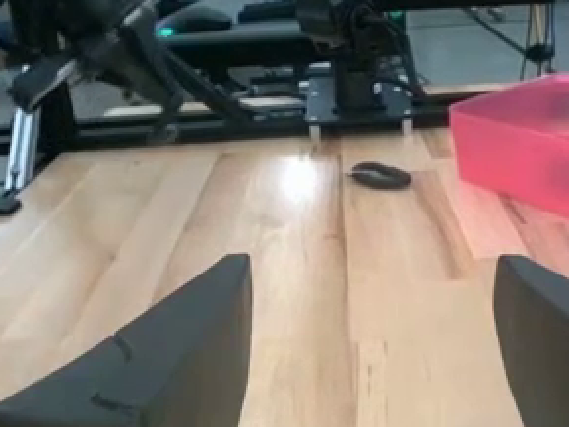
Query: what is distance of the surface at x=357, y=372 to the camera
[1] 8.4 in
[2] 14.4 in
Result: [2]
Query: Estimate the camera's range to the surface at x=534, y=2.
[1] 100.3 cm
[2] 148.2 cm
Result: [1]
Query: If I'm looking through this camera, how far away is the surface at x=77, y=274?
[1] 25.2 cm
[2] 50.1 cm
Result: [2]
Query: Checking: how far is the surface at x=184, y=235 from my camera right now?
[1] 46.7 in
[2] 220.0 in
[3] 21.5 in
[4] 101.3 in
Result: [3]
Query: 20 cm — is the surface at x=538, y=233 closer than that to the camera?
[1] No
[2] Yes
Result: [1]
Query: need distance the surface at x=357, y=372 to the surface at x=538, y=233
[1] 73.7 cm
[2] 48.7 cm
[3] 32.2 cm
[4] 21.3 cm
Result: [4]
